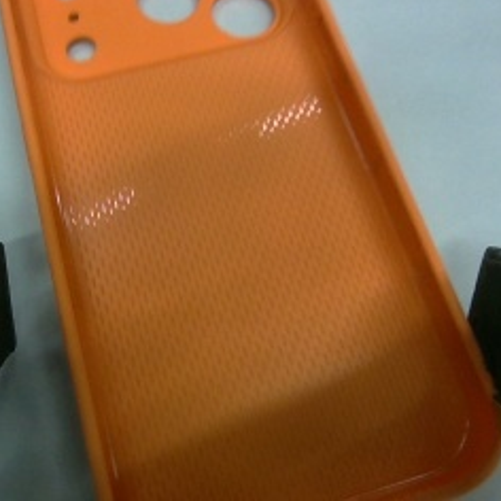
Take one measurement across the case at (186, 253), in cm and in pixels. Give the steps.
Real span ≈ 8.0 cm
Edges: (54, 279), (417, 208)
Span in the image = √((417 − 54)² + (279 − 208)²) = 370 px
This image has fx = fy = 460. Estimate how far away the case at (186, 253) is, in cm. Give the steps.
Depth = focal length × real span / span in the image = 460 × 8.0 / 370 = 9.9 cm
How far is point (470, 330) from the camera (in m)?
0.083
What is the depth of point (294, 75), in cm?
11.6
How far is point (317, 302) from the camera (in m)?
0.098
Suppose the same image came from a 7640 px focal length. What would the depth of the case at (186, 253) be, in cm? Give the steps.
Depth = focal length × real span / span in the image = 7640 × 8.0 / 370 = 165.2 cm
